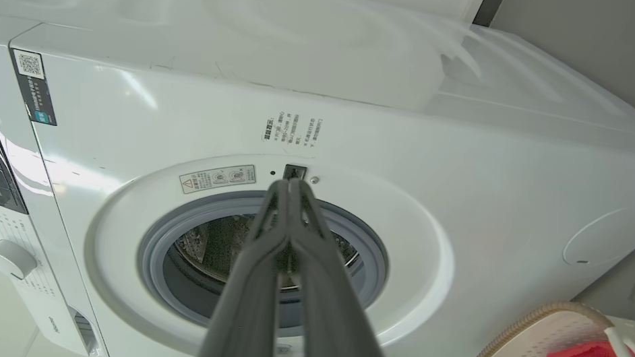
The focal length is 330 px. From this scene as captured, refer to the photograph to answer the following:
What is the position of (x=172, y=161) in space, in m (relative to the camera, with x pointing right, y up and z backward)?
(-0.136, 0.016, -0.300)

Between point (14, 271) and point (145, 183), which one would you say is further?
point (14, 271)

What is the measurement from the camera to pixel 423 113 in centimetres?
29.6

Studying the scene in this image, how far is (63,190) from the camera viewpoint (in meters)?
0.317

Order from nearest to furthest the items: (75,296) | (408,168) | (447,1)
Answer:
(408,168) → (75,296) → (447,1)

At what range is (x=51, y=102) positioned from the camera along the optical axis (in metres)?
0.254

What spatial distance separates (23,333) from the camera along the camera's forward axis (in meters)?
1.060

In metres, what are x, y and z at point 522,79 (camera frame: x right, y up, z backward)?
(0.281, 0.137, -0.474)

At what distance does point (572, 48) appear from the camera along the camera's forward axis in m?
0.613

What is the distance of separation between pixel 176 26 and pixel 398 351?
0.606 metres

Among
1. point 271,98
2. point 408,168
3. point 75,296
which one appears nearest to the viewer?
point 271,98

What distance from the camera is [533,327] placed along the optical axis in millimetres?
448

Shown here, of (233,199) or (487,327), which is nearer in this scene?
(233,199)

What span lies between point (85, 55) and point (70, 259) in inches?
11.36

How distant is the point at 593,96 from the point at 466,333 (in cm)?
40.8

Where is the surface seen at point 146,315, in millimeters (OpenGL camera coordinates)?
(-279, -225, -518)

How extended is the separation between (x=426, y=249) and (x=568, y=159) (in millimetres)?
186

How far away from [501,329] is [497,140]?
0.401 meters

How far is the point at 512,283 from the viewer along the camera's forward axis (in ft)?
1.567

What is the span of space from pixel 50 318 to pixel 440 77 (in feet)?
2.229

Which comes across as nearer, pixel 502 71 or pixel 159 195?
pixel 159 195

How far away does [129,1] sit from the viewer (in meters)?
0.348

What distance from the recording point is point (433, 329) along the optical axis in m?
0.550
